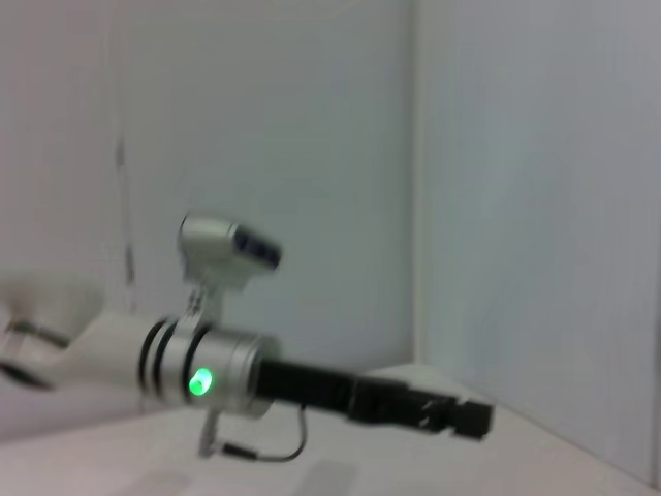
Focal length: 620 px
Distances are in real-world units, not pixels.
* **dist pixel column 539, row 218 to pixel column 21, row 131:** 0.58 meters
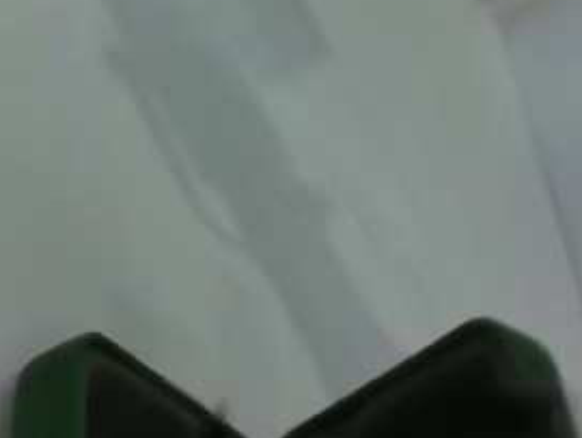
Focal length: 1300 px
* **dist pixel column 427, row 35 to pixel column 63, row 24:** 0.31 meters
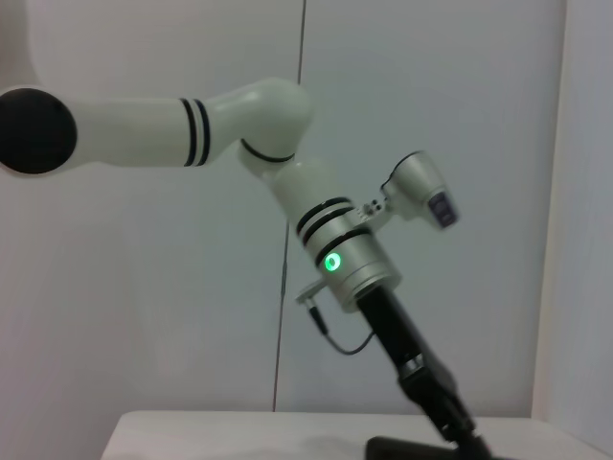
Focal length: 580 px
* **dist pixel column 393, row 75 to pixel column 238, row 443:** 0.52 meters
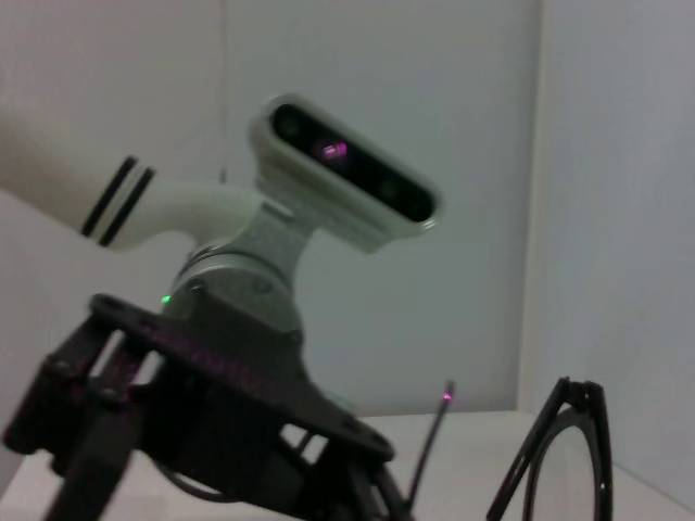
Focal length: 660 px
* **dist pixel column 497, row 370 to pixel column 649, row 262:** 0.28 meters
